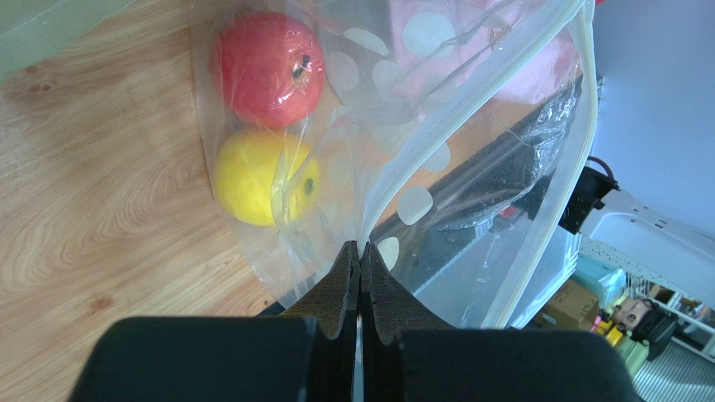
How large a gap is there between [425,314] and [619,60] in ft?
2.544

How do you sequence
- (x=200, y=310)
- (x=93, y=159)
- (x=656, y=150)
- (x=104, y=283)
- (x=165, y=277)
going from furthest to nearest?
(x=656, y=150) > (x=200, y=310) > (x=165, y=277) > (x=104, y=283) > (x=93, y=159)

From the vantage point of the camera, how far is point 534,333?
0.108 ft

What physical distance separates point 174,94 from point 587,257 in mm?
3656

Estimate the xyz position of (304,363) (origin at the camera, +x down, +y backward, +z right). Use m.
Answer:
(0.014, -0.032, -0.005)

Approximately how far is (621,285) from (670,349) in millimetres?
976

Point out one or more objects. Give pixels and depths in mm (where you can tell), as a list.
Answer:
- red apple (267, 67): 240 mm
- pale zipper (554, 219)
- yellow fruit (260, 176): 255 mm

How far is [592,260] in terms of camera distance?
10.336 feet

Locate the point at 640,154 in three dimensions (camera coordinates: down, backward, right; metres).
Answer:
(-0.098, -0.710, 0.551)

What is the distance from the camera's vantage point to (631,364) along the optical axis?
11.275 feet

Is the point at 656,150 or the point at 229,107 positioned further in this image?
the point at 656,150

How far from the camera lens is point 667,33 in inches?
22.54

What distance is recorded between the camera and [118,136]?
253mm

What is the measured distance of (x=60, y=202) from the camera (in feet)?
0.812

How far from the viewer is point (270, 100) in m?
0.247

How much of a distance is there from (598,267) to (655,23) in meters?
3.080

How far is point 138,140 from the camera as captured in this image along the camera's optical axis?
262mm

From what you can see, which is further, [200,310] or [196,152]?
[200,310]
